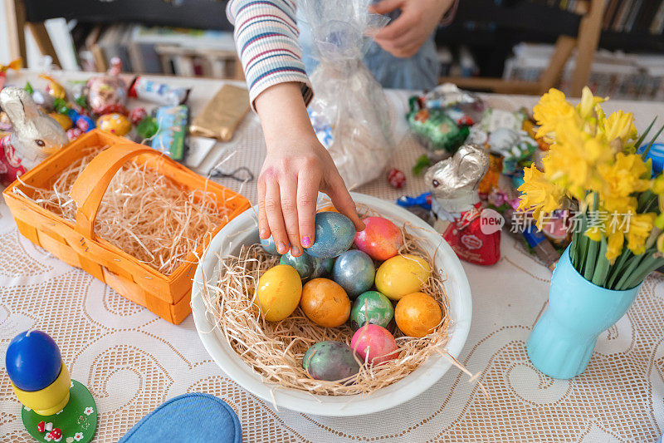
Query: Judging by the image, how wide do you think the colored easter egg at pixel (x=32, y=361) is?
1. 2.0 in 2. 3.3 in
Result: 1.
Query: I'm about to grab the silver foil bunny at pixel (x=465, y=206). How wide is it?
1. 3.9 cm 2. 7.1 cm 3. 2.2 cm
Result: 2.
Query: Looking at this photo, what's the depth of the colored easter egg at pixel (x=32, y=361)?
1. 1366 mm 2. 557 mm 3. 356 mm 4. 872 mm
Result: 2.
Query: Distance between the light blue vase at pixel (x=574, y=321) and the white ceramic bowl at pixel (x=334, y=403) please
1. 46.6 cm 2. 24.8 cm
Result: 2.
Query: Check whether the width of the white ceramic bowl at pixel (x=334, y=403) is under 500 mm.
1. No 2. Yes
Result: 2.
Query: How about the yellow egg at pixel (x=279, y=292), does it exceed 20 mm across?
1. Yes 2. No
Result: 1.
